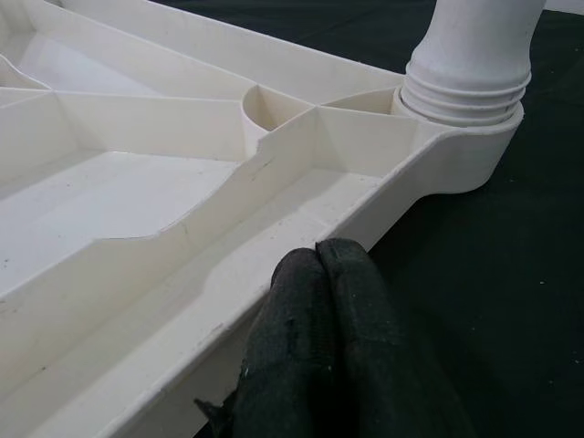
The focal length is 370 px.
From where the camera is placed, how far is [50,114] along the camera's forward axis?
0.705 ft

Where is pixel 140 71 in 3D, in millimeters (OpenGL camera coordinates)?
(-114, 108, -272)

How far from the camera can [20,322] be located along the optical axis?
11.5cm

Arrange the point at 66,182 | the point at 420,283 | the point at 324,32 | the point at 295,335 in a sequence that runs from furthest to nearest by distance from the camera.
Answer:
the point at 324,32, the point at 66,182, the point at 420,283, the point at 295,335

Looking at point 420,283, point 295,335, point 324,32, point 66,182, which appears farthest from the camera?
point 324,32

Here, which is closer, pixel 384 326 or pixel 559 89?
pixel 384 326

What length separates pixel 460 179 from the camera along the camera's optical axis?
0.599 ft

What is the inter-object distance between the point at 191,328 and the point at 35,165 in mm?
159

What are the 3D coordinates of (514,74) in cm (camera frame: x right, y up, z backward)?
(9.3, 6.1, -15.7)

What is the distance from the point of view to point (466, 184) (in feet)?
0.608

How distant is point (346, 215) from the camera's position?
0.405 feet

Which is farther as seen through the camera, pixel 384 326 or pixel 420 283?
pixel 420 283

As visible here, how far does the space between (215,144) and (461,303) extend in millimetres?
149

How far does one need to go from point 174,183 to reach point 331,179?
0.085 m

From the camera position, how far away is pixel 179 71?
0.814 ft

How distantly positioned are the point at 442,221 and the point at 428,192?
16mm

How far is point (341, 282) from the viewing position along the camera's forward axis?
0.073 m

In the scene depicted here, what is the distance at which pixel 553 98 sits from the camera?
10.19 inches

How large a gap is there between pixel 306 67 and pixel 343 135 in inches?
2.76

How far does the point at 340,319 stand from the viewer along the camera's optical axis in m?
0.066

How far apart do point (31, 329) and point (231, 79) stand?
166 mm

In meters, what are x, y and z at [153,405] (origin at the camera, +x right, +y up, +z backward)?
(-0.030, -0.040, -0.078)

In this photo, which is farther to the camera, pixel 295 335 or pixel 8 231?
pixel 8 231
